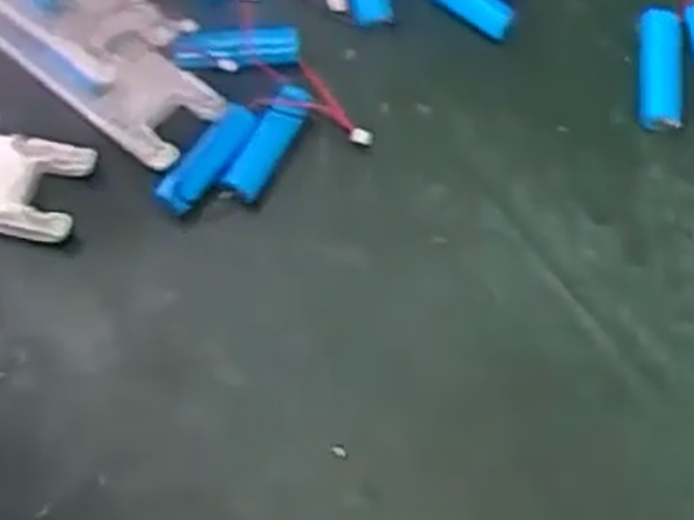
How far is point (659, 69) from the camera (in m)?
0.461
